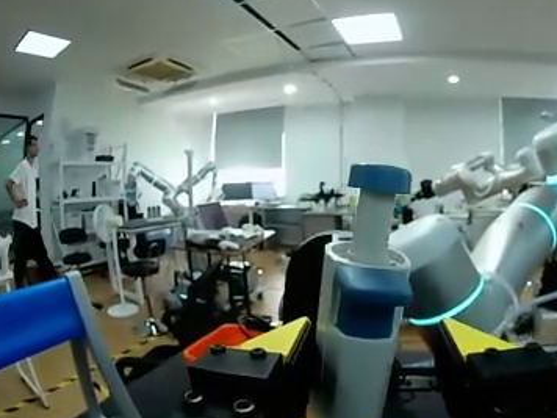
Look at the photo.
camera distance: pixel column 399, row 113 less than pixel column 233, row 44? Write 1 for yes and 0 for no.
0
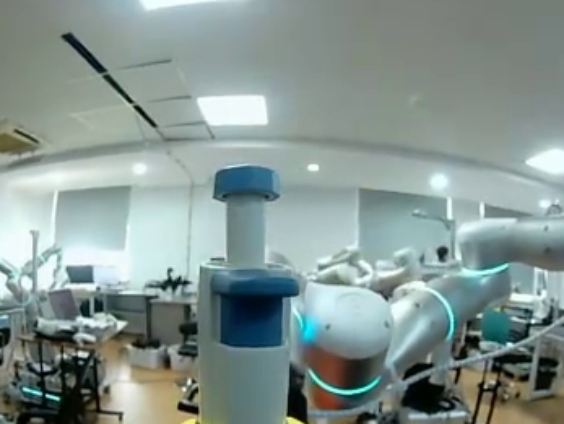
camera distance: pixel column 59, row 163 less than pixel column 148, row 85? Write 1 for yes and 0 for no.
0
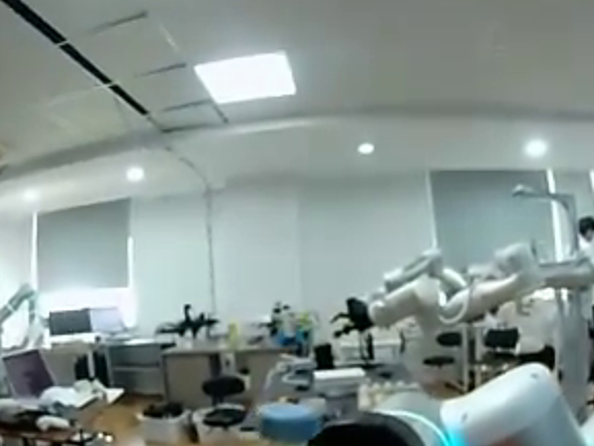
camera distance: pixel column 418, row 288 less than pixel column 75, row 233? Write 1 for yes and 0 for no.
1
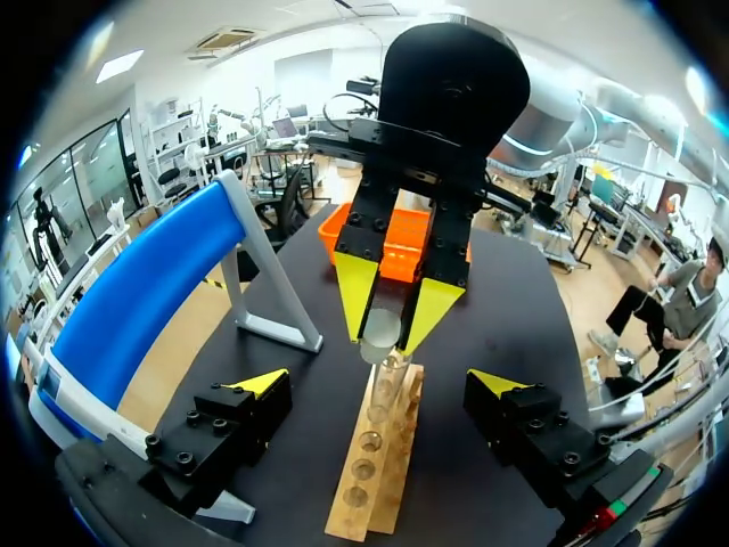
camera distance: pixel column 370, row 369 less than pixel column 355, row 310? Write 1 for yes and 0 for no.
0
